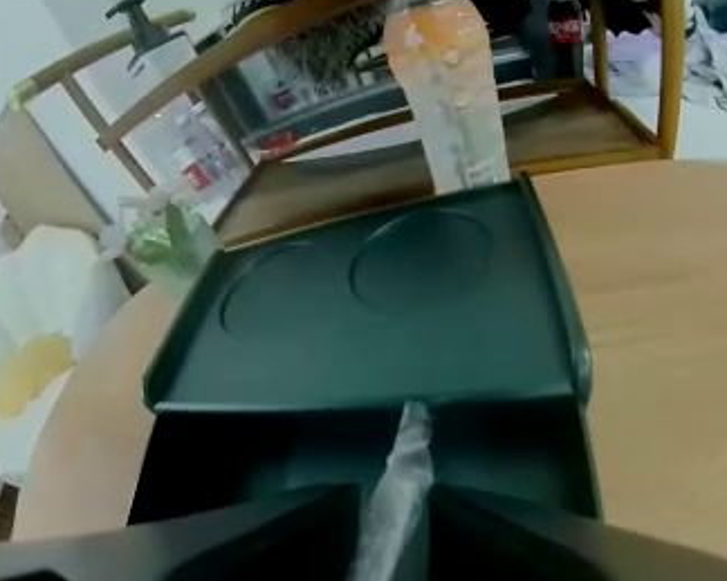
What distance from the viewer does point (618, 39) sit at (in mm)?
519

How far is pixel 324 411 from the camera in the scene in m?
0.153

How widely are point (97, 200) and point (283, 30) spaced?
1043 millimetres

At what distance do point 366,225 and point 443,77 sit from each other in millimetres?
107

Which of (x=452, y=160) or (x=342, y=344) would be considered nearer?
(x=342, y=344)

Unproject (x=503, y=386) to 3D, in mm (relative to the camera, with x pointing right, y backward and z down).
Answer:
(55, -122, 38)

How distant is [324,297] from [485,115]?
16.0 centimetres

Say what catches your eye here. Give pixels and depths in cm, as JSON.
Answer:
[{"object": "wooden shelf", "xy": [575, 128], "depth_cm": 38.0}]

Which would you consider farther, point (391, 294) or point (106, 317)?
point (106, 317)

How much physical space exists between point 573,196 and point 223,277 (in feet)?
1.049

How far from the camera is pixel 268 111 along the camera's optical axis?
1.198 m

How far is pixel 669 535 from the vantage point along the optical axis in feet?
0.322

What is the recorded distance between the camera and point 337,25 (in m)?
0.493

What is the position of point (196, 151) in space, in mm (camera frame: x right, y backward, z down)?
(-429, -815, -359)

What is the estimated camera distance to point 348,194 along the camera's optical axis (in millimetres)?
487

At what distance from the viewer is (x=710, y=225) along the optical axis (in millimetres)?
198

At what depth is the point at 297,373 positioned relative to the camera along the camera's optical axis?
174 mm
